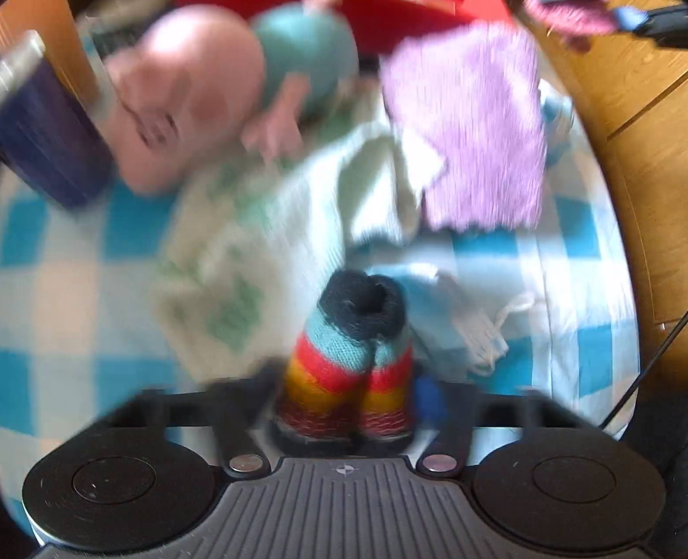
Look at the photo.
(1) So how far away from us is the striped knit sock at pixel (348, 354) in this picture? No need to be exact.
Solution: 10 centimetres
(2) How far is the spot at (159, 360) located from the striped knit sock at pixel (348, 354)? No need to be exact.
Solution: 11 centimetres
(3) Compare the depth of the spot at (386, 491) and the spot at (459, 144). Which is farther?
Solution: the spot at (459, 144)
(4) How far back from the lens is the spot at (447, 192)? No need to be exact.
Solution: 15 centimetres
(5) Determine whether the spot at (120, 191) or the spot at (82, 332) is closer to the camera.
Solution: the spot at (82, 332)
(6) What's the depth of the spot at (239, 120) in this frame? No need to be exact.
Solution: 14 centimetres
